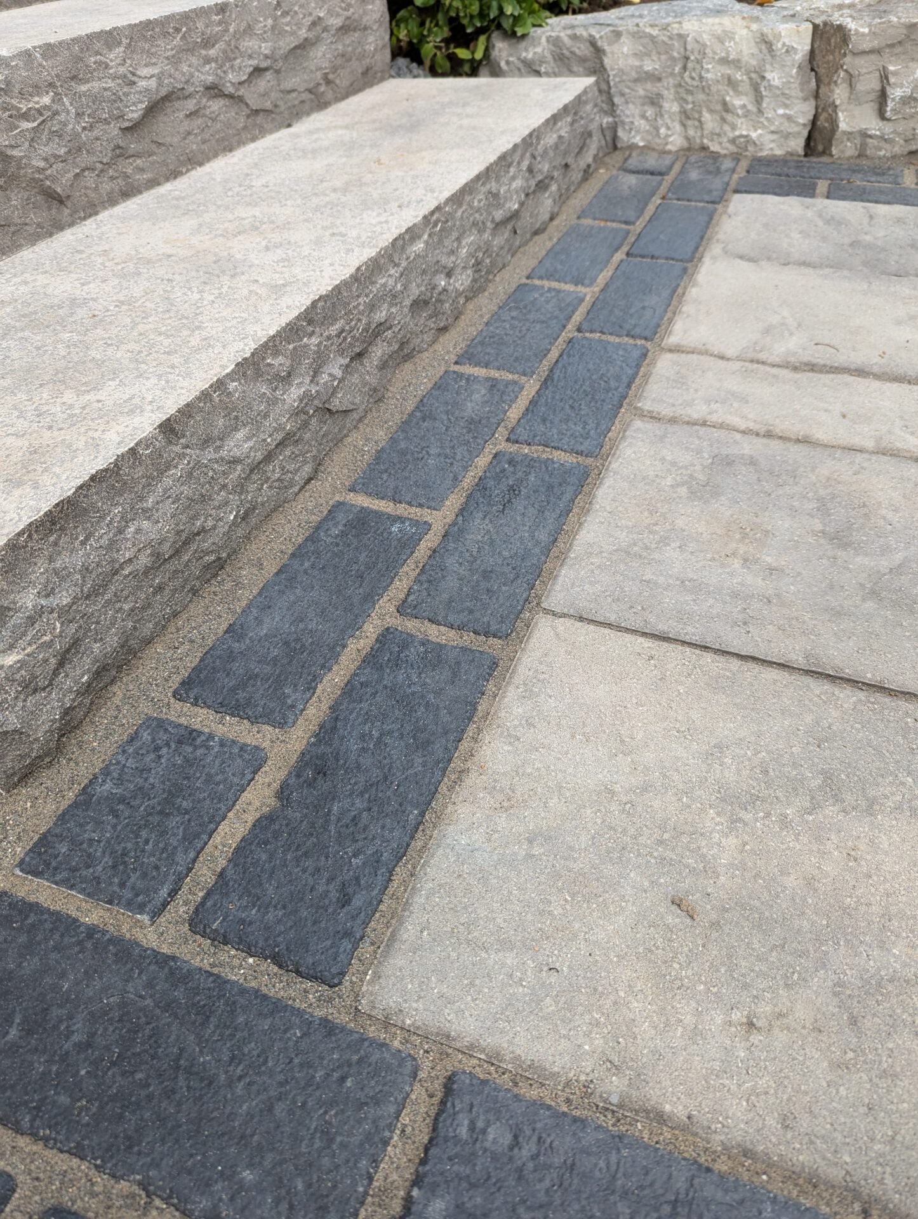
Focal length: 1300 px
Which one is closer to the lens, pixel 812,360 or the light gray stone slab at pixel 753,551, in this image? light gray stone slab at pixel 753,551
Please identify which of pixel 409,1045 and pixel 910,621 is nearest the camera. pixel 409,1045
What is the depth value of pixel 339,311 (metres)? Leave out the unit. 1.44
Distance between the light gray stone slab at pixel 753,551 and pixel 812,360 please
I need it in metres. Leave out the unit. 0.43
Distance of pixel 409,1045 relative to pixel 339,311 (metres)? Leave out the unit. 0.81
